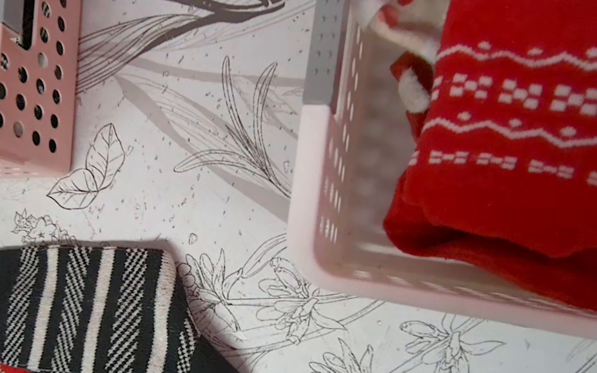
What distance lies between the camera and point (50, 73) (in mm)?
258

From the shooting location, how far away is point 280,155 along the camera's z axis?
262 mm

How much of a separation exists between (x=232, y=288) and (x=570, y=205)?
0.161 meters

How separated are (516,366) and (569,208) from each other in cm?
9.4

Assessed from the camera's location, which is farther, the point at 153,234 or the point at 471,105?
the point at 153,234

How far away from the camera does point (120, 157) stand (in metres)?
0.275

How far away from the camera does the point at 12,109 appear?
0.220 m

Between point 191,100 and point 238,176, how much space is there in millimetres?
56

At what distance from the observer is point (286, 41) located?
0.899ft

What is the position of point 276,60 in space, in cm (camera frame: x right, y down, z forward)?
(-1.6, -6.8, 27.3)

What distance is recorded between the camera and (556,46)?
177 mm

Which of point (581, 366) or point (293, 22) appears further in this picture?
point (293, 22)

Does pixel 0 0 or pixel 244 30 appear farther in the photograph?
pixel 244 30

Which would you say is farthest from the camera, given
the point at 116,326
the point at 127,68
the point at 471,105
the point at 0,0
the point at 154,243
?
the point at 127,68

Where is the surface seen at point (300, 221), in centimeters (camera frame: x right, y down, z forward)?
(-0.1, 1.3, 16.8)

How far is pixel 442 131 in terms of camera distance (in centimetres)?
17.8

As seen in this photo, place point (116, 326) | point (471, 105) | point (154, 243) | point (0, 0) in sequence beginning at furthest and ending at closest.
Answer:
point (154, 243), point (116, 326), point (0, 0), point (471, 105)

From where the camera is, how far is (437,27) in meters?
0.205

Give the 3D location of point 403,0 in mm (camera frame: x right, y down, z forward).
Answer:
(41, -72, 211)

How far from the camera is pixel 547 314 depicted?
154 mm

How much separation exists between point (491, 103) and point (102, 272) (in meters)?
0.217

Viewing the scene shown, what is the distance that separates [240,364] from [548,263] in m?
0.156

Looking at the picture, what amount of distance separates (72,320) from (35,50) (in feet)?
0.502
